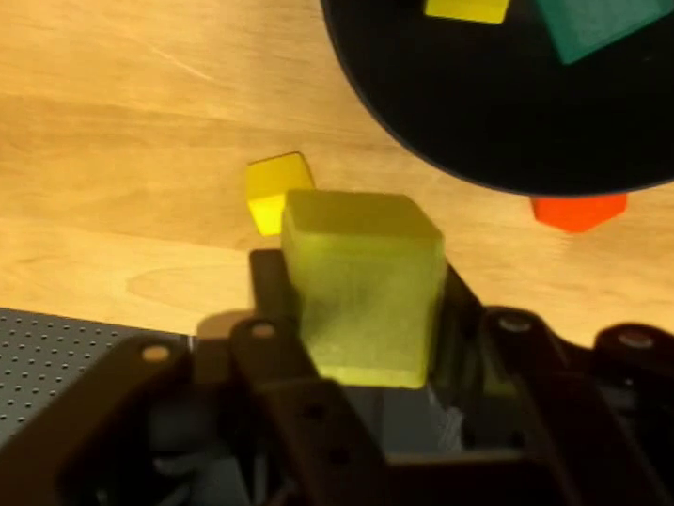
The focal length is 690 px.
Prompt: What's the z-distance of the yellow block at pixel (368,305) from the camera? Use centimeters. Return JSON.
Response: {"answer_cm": 14.4}

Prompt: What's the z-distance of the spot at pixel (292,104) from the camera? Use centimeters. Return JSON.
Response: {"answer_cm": 31.3}

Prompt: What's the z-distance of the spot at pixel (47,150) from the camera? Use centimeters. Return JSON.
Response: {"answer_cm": 33.8}

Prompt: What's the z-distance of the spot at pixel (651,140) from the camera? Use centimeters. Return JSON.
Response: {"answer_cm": 26.8}

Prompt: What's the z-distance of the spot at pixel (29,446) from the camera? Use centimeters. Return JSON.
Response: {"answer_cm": 8.8}

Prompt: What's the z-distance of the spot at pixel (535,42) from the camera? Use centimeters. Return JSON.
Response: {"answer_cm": 28.8}

